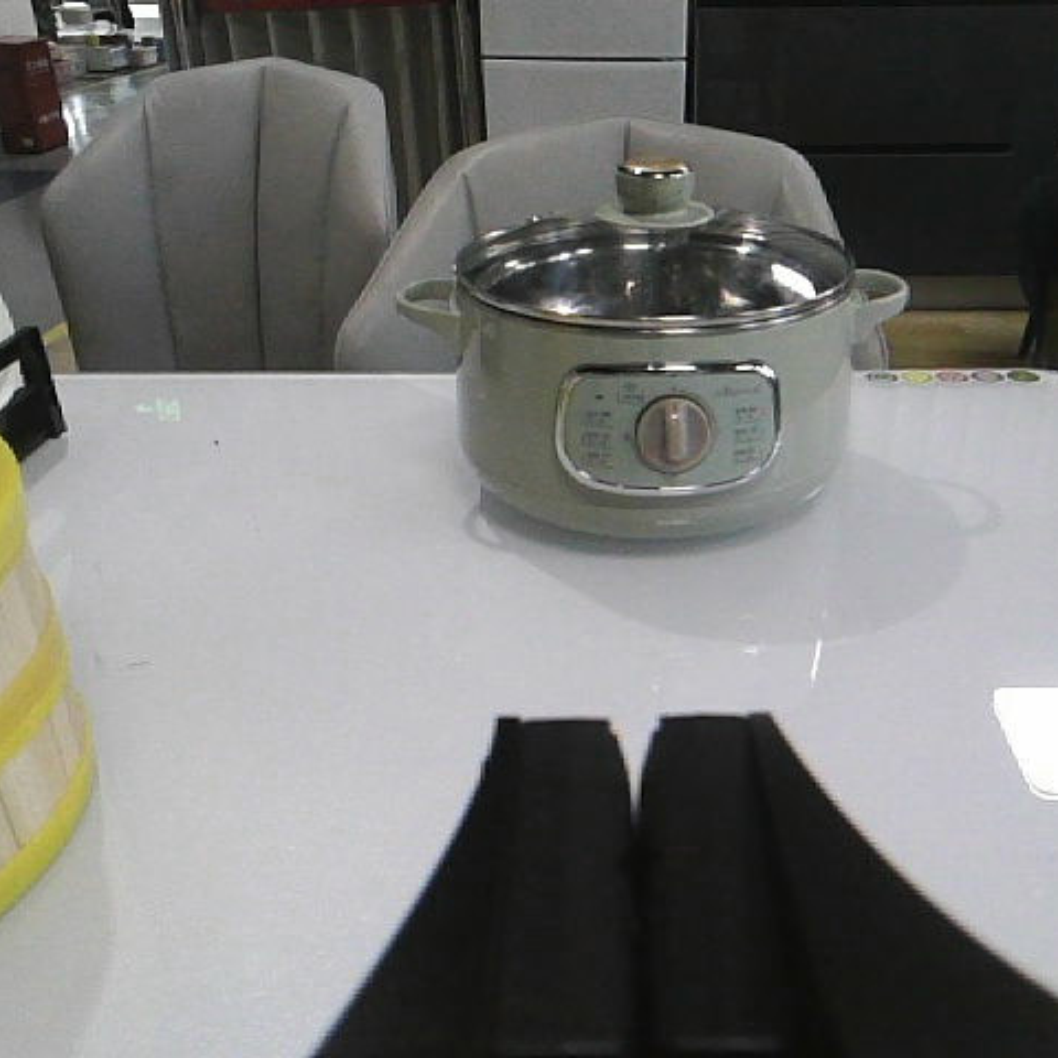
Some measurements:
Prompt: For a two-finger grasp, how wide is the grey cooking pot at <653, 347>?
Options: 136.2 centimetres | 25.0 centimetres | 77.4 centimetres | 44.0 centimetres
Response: 25.0 centimetres

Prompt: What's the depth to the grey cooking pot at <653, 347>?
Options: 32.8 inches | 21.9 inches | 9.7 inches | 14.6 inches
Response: 21.9 inches

